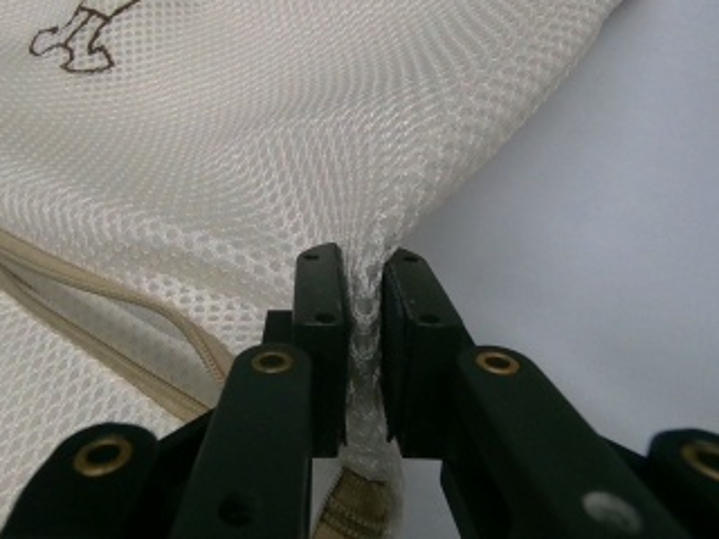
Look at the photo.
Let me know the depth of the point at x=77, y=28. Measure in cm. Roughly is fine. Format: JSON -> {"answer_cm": 19}
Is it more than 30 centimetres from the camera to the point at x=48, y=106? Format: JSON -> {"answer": false}
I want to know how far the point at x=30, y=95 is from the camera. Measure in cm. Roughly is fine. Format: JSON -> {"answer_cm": 18}
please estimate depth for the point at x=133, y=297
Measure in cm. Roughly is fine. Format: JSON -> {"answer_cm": 13}
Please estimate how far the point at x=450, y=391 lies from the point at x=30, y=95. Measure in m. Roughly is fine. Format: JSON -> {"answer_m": 0.20}
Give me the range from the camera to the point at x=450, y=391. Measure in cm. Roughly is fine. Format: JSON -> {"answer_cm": 7}
